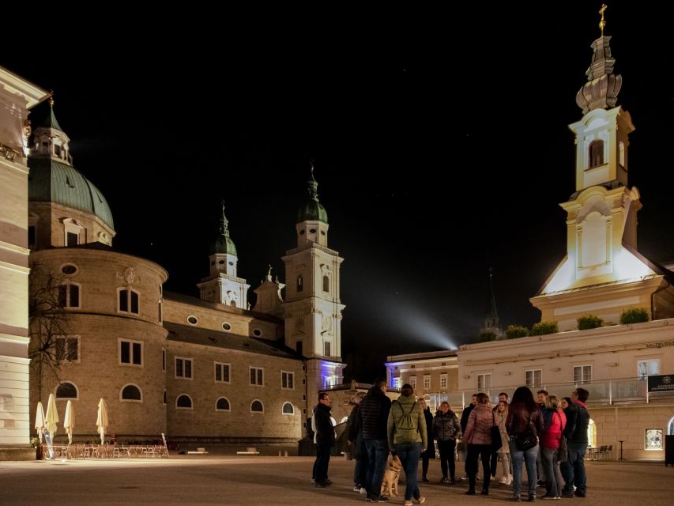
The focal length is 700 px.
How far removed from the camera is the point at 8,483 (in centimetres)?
1243

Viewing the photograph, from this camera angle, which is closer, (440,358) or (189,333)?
(189,333)

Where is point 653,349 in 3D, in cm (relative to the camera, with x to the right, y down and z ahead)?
(1318, 404, 2928)

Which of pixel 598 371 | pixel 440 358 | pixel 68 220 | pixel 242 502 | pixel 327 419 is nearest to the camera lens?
pixel 242 502

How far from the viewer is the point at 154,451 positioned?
28778 millimetres

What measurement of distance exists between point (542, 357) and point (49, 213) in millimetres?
34970

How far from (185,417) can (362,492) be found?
141ft

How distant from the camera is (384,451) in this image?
10.3 metres

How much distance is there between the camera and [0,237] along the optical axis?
79.2ft

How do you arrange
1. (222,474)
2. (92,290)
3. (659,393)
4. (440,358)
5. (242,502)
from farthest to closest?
(440,358)
(92,290)
(659,393)
(222,474)
(242,502)

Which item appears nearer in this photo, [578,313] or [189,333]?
[578,313]

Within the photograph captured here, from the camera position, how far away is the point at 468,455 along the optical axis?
38.4ft

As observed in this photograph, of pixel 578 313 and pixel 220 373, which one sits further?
pixel 220 373

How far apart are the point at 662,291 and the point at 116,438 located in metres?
30.0

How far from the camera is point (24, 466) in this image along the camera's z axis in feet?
65.4

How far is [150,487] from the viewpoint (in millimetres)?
11788

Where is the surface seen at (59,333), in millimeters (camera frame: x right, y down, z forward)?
(-15097, 4367, 37806)

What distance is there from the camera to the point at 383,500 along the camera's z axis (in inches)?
408

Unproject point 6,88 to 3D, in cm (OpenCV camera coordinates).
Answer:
(-1184, -587, 2486)

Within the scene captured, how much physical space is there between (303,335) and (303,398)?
22.6ft

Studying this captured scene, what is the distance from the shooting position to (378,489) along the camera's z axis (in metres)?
10.2

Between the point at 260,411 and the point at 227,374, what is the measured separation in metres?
4.94

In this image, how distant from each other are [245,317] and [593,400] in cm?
4365
